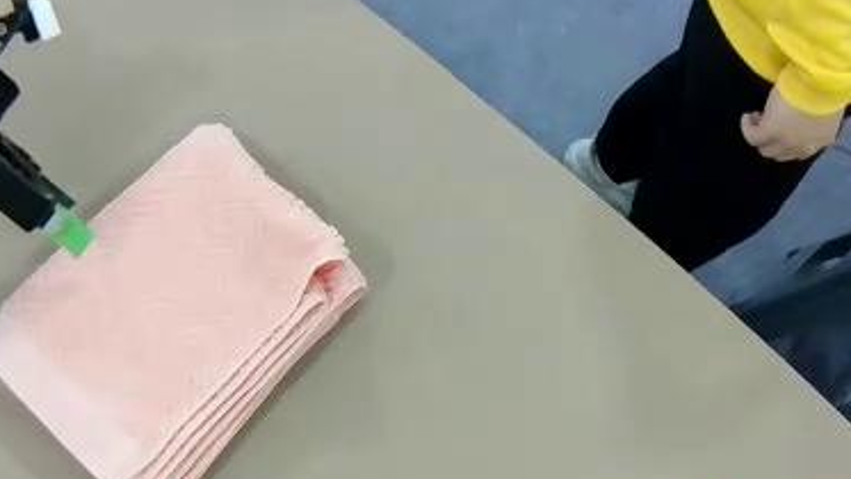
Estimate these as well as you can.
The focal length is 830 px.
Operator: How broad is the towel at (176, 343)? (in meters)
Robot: About 0.26 m.
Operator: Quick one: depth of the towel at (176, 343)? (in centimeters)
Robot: Roughly 60 cm from the viewpoint.
